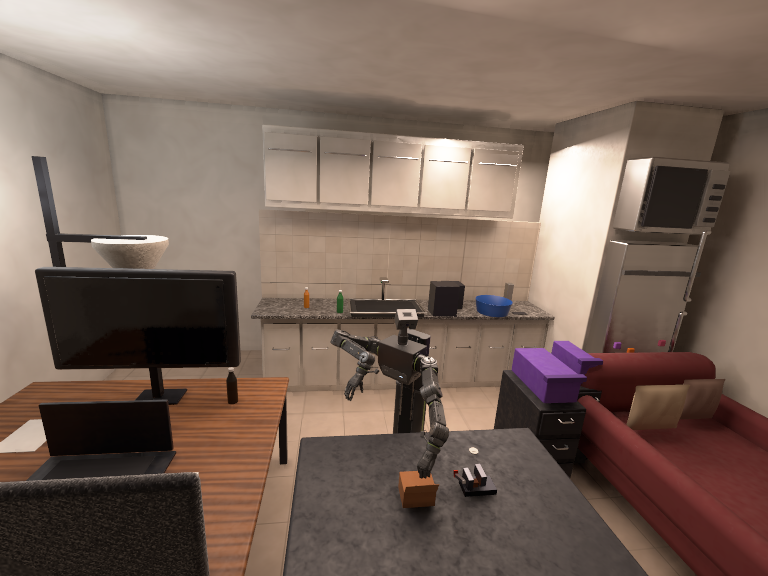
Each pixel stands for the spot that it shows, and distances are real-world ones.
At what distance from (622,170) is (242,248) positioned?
160.64 inches

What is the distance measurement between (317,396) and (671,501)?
296.5 cm

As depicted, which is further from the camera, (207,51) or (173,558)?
(207,51)

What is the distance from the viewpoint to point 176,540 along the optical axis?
1223mm

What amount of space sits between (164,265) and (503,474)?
4.330 m

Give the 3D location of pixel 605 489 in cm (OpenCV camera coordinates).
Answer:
(174.4, 158.7, 281.8)

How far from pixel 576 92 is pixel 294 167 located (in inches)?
97.69

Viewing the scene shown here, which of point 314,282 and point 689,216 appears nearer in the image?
point 689,216

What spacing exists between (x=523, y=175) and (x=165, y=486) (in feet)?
15.771

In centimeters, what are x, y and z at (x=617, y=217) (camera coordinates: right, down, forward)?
(207.2, -62.5, 317.5)

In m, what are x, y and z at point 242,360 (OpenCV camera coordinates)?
(-1.788, 0.916, 4.523)

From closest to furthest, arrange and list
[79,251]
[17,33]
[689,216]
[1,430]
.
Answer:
[1,430], [17,33], [689,216], [79,251]

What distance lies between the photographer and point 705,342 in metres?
3.416

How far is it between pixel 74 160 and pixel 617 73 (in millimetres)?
4640

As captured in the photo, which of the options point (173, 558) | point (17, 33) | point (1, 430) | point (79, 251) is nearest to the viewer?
point (173, 558)

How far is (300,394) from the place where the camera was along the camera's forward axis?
12.669 feet

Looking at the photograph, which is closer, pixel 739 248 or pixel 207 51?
pixel 207 51

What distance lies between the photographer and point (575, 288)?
3648 millimetres

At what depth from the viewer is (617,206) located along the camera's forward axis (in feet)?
10.425

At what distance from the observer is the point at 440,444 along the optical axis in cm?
154.4

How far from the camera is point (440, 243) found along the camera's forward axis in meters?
4.172

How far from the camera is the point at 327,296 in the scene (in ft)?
13.652

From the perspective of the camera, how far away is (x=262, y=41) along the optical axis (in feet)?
7.104
